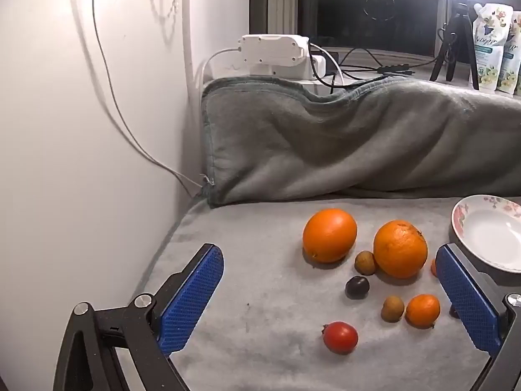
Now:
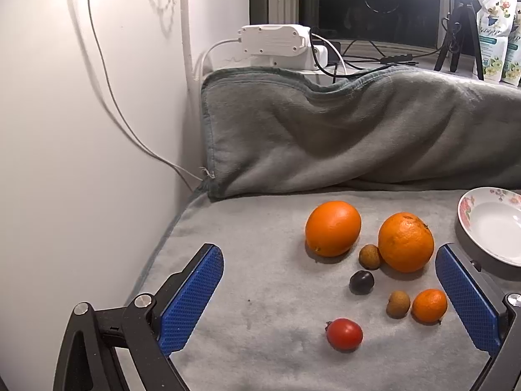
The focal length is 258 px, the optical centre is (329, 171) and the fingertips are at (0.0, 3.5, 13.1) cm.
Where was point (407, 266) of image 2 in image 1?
[401, 272]
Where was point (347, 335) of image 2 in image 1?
[343, 337]
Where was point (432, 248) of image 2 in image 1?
[426, 254]
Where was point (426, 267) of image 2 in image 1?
[420, 273]
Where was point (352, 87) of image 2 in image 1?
[349, 97]
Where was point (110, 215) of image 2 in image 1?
[113, 221]
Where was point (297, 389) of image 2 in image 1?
out of view
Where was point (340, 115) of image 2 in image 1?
[337, 125]
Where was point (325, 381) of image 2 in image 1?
[321, 383]
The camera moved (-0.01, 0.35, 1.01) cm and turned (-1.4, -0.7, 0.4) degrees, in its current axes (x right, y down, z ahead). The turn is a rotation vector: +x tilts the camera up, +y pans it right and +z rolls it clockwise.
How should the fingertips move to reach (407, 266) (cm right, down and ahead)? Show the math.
Match in image 1: (401, 272)
Lens distortion: too large to triangulate
Depth ≈ 26.4 cm
Right of the camera ≈ 8.7 cm
Down from the camera ≈ 10.6 cm
From the fingertips = (right, down, depth) − fingertips = (8.7, 10.6, 26.4) − (0.0, 3.5, 13.1) = (8.7, 7.1, 13.3) cm
Is that point where the fingertips would close? no
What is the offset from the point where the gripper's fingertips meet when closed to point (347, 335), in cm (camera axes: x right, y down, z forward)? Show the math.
Match in image 1: (343, 337)
Lens distortion: too large to triangulate
Depth ≈ 19.8 cm
Right of the camera ≈ 1.6 cm
Down from the camera ≈ 14.7 cm
From the fingertips = (right, down, depth) − fingertips = (1.6, 14.7, 19.8) − (0.0, 3.5, 13.1) = (1.6, 11.2, 6.7) cm
Is that point where the fingertips would close? no
